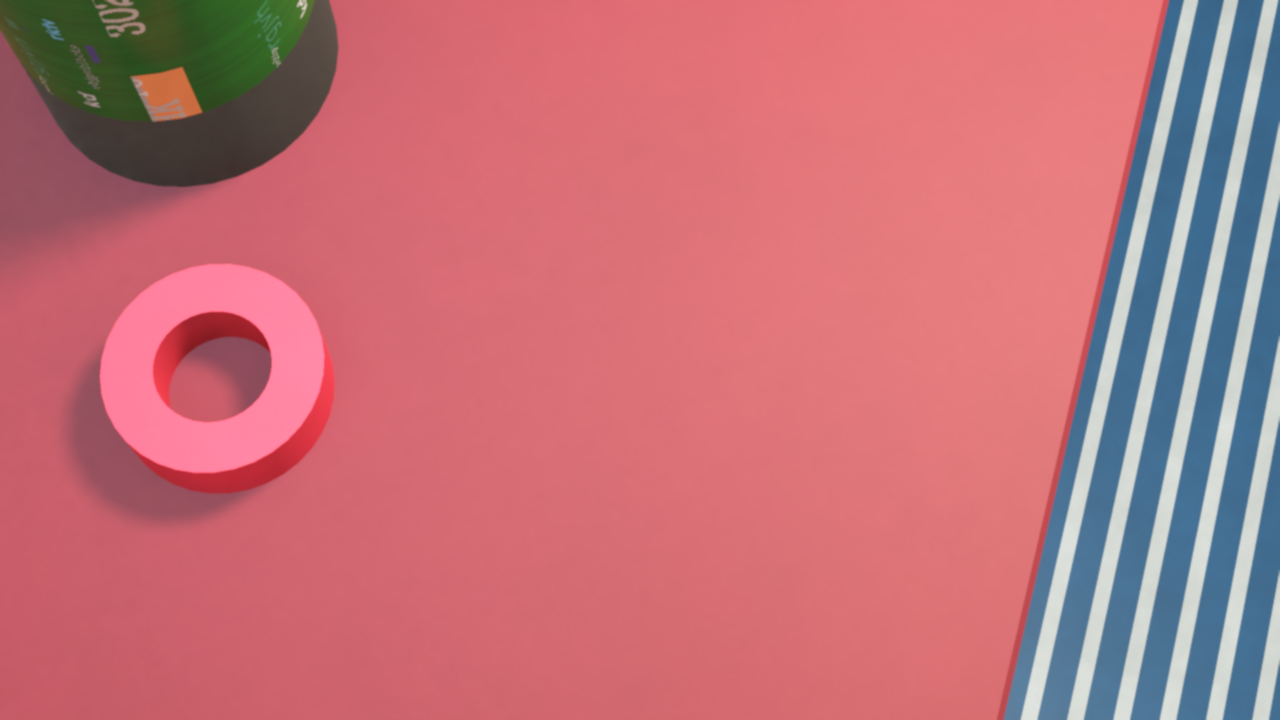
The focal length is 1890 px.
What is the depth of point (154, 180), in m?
0.544
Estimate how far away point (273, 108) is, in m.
0.530
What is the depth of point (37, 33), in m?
0.474
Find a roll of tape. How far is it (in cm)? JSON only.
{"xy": [190, 324], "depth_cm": 51.6}
